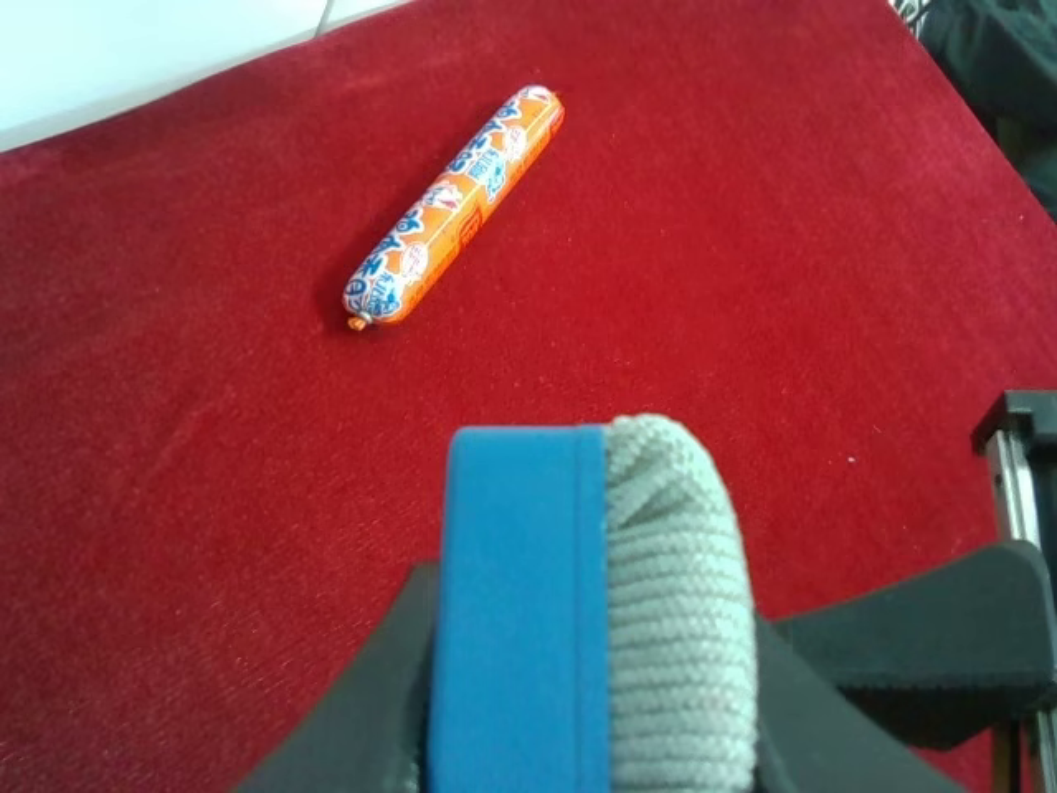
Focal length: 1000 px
The true width of the red-orange sausage stick is 3 cm.
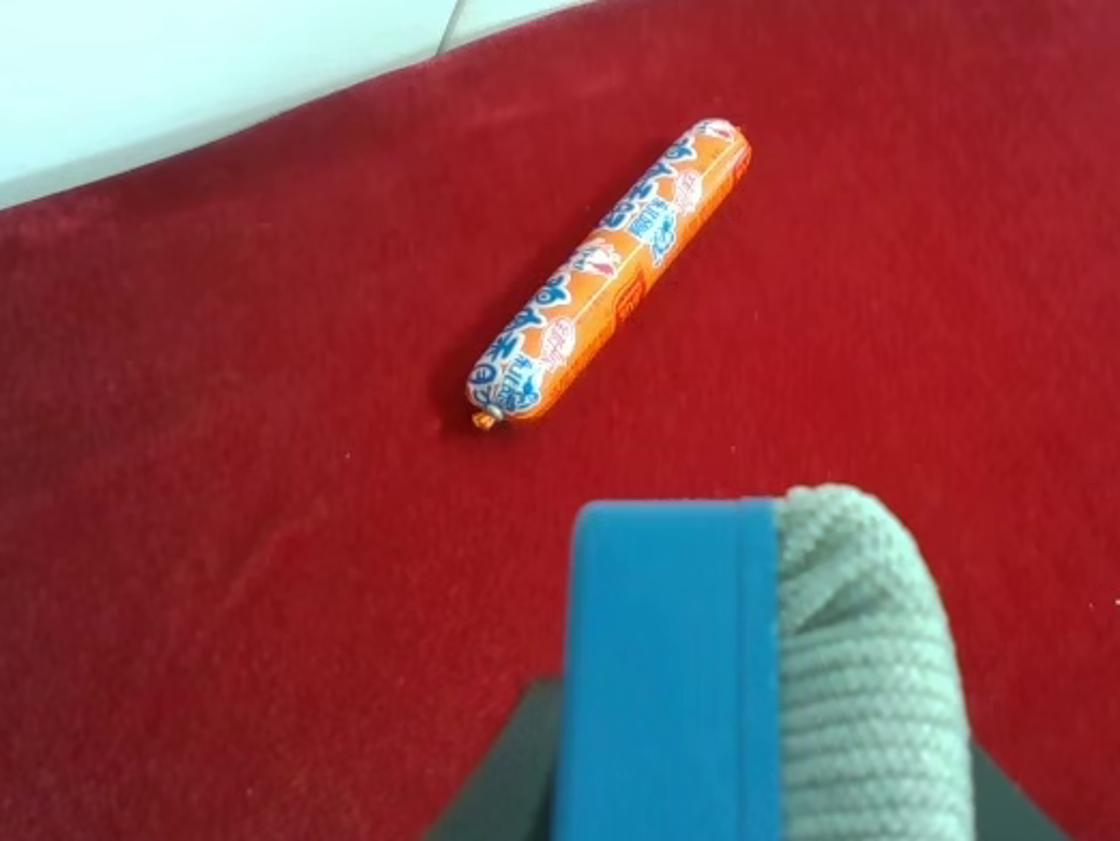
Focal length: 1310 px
The true width of the sausage is 3 cm.
